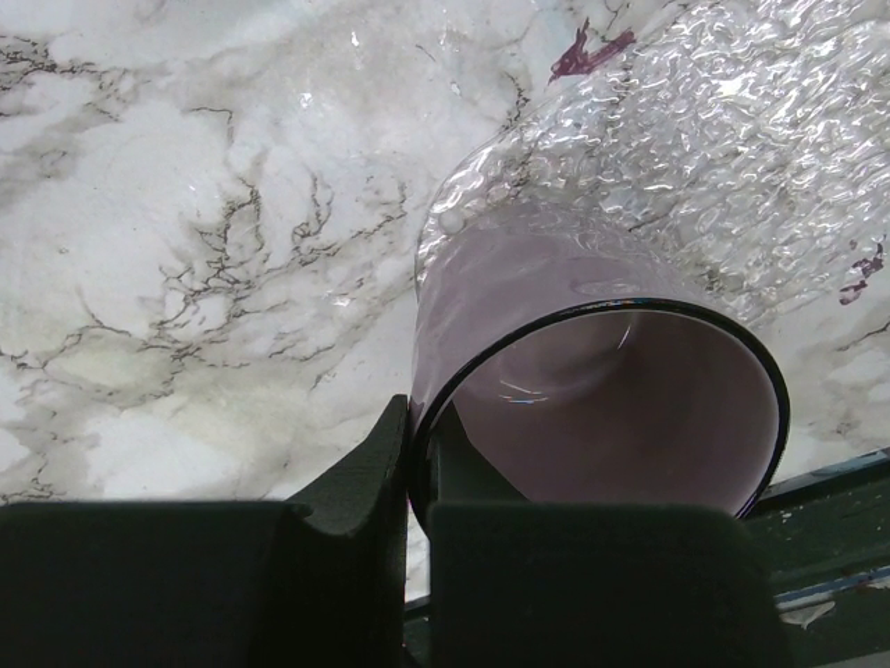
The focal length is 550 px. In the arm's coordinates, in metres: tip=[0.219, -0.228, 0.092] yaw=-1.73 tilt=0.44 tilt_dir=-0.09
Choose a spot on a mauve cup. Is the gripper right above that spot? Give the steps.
Mauve cup: at (591, 375)
Where the gripper would land: (439, 306)
Offset right in the image ≈ 0.057 m
Offset up in the image ≈ -0.017 m
Image right, in the arm's axes = (cos(yaw), sin(yaw)) = (cos(-1.73), sin(-1.73)) = (-0.159, -0.987)
Image up, in the arm's axes = (-sin(yaw), cos(yaw)) = (0.987, -0.159)
Move = offset right × image right + offset up × image up = 0.057 × (-0.159, -0.987) + (-0.017) × (0.987, -0.159) = (-0.026, -0.054) m
New position = tip + move = (0.219, -0.228) + (-0.026, -0.054) = (0.193, -0.282) m
Distance to move = √((-0.026)² + (-0.054)²) = 0.060 m
Lined up (within 0.02 m)? 0.060 ≥ 0.02, so no
